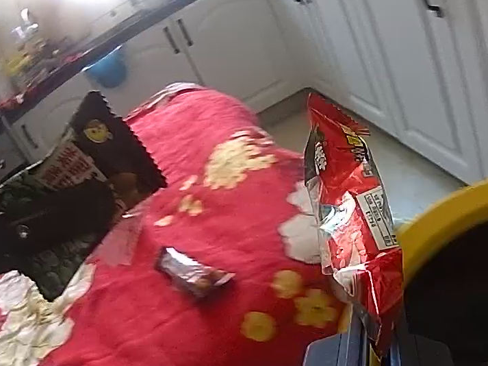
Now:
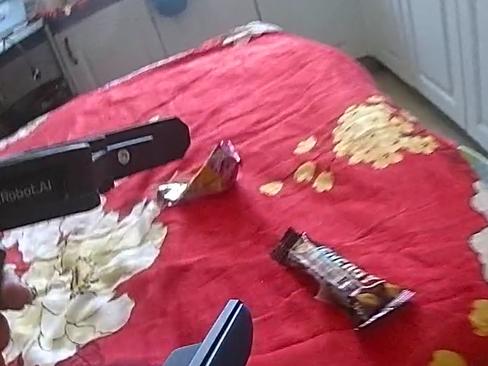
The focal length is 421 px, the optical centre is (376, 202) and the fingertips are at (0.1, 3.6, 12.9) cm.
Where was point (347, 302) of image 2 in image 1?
[190, 288]
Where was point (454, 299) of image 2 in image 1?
[262, 273]
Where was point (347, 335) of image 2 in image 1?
[193, 311]
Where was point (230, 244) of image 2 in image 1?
[133, 267]
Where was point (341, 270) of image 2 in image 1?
[188, 266]
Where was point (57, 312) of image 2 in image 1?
[25, 342]
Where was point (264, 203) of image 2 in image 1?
[157, 233]
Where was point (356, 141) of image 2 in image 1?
[218, 171]
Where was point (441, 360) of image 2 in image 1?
[253, 320]
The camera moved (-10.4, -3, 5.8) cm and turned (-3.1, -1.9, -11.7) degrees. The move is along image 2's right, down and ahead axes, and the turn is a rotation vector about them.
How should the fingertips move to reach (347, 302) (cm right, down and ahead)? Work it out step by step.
Match in image 1: (190, 288)
Lens distortion: too large to triangulate
Depth ≈ 19.3 cm
Right of the camera = (x - centre x) * depth / focal length = (347 - 376) * 19.3 / 421 = -1.3 cm
Down from the camera = (y - centre y) * depth / focal length = (302 - 202) * 19.3 / 421 = 4.6 cm
Offset = (right, down, depth) - fingertips = (-1.3, 4.6, 19.3) - (0.1, 3.6, 12.9) = (-1.4, 1.0, 6.4) cm
Would the fingertips close on that exact spot? no
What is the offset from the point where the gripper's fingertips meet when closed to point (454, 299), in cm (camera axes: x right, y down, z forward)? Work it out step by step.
Match in image 1: (262, 273)
Lens distortion: small
With the camera's turn undone = (262, 273) rotated by (3.1, 1.9, 11.7) degrees = (268, 227)
Disparity in x = 268 - 454 = -186 px
Pixels from centre = 268 - 376 = -108 px
Depth = (focal length * move right - pixels from centre * move ahead) / disparity = (421 * (-10.4) - (-108) * 5.8) / (-186) = (-4378.4 - (-626.4)) / (-186) = -3752 / (-186) = 20.2 cm
Right of the camera ≈ 3.8 cm
Down from the camera ≈ 4.8 cm
Offset = (right, down, depth) - fingertips = (3.8, 4.8, 20.2) - (0.1, 3.6, 12.9) = (3.7, 1.2, 7.3) cm
Would the fingertips close on that exact spot? no
